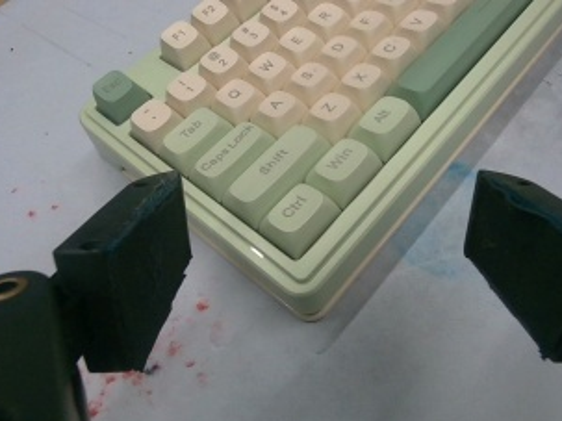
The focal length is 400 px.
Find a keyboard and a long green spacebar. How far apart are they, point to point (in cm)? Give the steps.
Keyboard: pixel (312, 104), depth ≈ 15.6 cm
Long green spacebar: pixel (429, 78), depth ≈ 14.8 cm
Offset in the image plane ≈ 4.4 cm
Depth offset = 15.6 - 14.8 = 0.8 cm
Distance = √(offset in the image plane² + depth offset²) = √(4.4² + 0.8²) = 4.5 cm
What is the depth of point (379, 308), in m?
0.137
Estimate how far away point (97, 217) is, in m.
0.082
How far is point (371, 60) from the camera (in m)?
0.160
